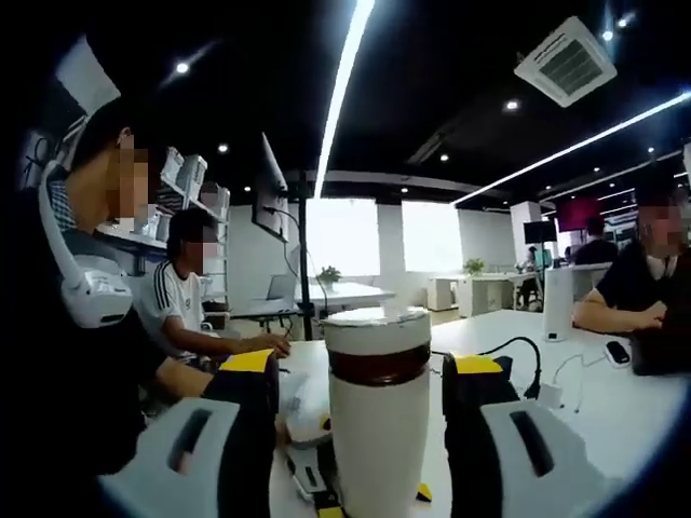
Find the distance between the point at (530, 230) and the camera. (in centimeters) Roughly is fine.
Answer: 293
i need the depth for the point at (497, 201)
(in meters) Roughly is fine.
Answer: 5.65
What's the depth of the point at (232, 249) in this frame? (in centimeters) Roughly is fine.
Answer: 416
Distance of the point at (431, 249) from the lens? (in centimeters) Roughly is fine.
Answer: 544
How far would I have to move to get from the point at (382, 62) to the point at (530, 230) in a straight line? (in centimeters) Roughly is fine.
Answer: 325
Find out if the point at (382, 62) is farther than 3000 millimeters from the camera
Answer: no
